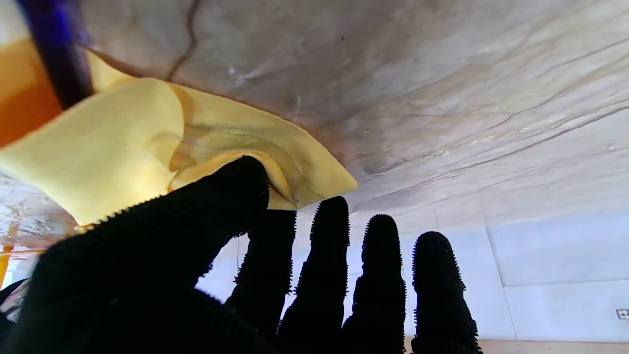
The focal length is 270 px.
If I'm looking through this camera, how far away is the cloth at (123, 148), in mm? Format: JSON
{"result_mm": 80}

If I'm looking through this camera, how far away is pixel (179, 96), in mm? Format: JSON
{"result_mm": 68}

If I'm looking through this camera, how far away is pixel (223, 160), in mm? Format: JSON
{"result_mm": 94}

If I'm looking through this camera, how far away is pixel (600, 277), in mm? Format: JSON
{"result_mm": 237}

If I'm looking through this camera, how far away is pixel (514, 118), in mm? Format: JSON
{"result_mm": 86}

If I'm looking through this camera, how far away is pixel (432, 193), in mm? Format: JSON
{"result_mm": 162}

